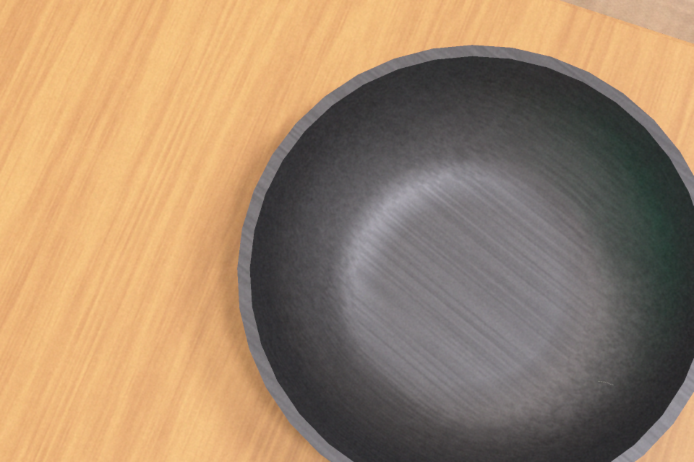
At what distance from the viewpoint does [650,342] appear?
28.7 centimetres

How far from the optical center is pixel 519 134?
12.07 inches

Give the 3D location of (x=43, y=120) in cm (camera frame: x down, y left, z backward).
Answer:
(-3.1, 8.4, -32.7)

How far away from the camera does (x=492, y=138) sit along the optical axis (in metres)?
0.308

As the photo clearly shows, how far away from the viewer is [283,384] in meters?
0.276

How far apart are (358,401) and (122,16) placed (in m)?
0.129

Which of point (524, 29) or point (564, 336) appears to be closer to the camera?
point (564, 336)

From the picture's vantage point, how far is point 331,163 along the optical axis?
0.301m

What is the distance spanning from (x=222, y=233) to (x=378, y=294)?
0.046 metres

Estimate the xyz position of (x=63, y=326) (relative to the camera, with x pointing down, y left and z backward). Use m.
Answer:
(0.025, 0.075, -0.312)

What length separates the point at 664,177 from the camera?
11.30 inches

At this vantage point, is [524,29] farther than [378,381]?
Yes

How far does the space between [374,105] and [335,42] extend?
0.125 ft

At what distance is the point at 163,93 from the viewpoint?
32.8 centimetres

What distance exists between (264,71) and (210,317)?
70mm

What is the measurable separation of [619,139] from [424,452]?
0.091 meters

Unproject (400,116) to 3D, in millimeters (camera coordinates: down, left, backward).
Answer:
(-29, -14, -304)

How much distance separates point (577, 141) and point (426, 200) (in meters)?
0.042

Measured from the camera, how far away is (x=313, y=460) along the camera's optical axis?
0.300m

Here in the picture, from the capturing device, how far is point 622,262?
299 mm
